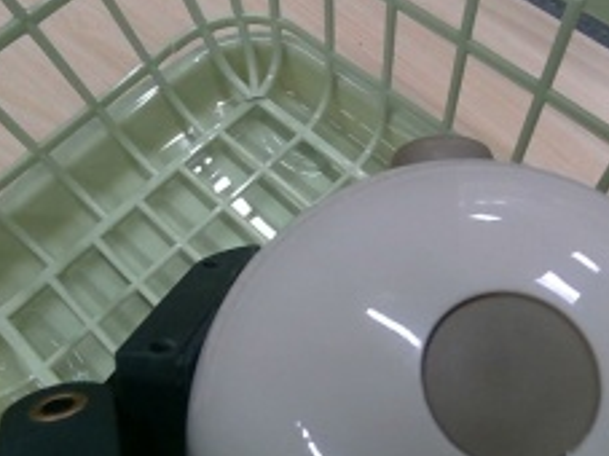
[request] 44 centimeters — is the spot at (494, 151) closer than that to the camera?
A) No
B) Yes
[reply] B
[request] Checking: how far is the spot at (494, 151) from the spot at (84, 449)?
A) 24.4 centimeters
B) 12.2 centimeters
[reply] A
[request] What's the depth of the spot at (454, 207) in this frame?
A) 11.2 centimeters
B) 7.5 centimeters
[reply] B
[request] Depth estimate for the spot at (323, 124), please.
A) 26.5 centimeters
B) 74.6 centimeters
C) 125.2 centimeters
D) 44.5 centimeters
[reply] A
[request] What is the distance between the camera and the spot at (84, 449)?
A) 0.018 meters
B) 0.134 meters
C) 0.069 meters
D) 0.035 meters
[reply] C
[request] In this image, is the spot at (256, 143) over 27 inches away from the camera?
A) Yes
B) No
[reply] B
